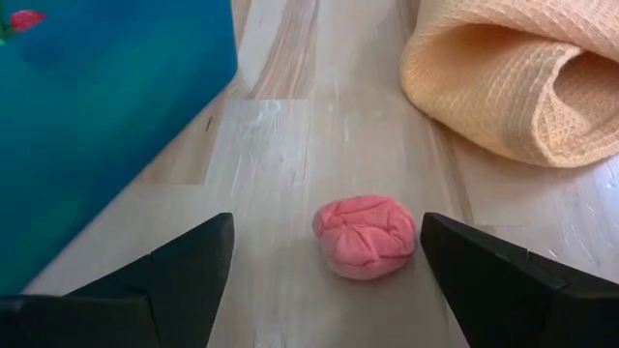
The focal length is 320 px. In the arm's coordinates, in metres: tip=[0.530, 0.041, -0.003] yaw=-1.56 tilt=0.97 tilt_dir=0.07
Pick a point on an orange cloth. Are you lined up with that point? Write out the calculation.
Orange cloth: pixel (510, 67)
Where the gripper would land if lowered vertically: (338, 226)
Error right in the picture ≈ 0.069 m
Error up in the picture ≈ 0.054 m
Picture right, in the arm's axes = (cos(yaw), sin(yaw)) = (cos(-1.56), sin(-1.56)) = (0.011, -1.000)
Picture up, in the arm's axes = (-sin(yaw), cos(yaw)) = (1.000, 0.011)
Move = error right × picture right + error up × picture up = 0.069 × (0.011, -1.000) + 0.054 × (1.000, 0.011) = (0.055, -0.068) m
Target = tip + move = (0.530, 0.041) + (0.055, -0.068) = (0.585, -0.027) m
Distance to move = √(0.055² + (-0.068)²) = 0.087 m
Lined up (within 0.02 m)? 0.087 ≥ 0.02, so no
